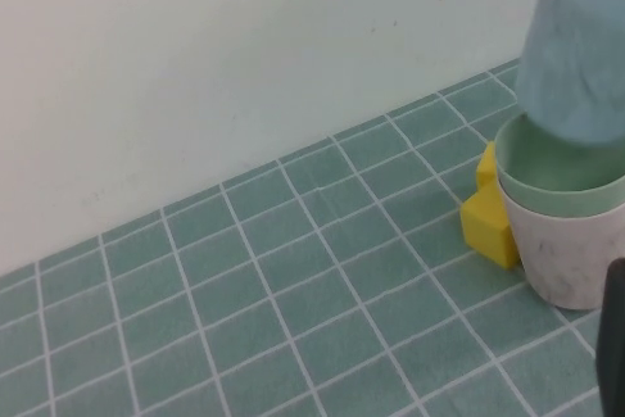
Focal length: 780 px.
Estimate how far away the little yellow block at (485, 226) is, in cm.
49.8
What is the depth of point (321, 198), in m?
0.604
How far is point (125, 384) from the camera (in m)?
0.492
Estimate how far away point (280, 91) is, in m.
0.634
